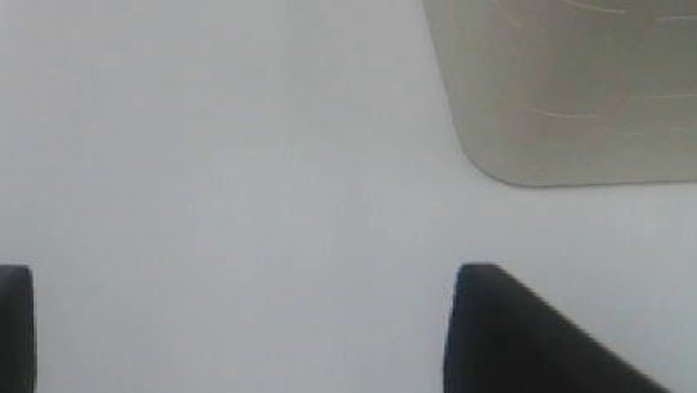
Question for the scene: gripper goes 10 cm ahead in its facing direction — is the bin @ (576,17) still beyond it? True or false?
true
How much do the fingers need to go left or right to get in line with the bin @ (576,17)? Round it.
Roughly 13 cm right.
